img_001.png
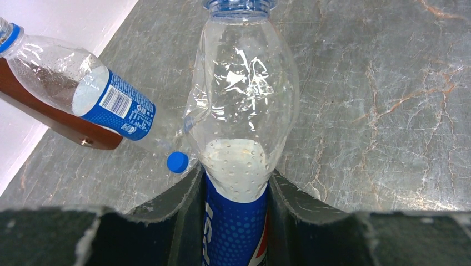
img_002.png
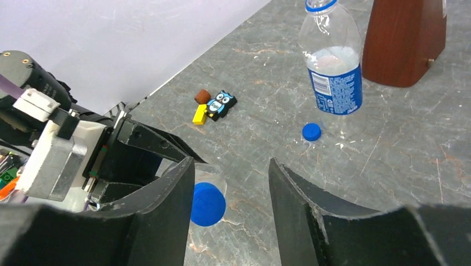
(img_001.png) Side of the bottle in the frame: left.
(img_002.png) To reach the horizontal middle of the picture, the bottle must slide left.
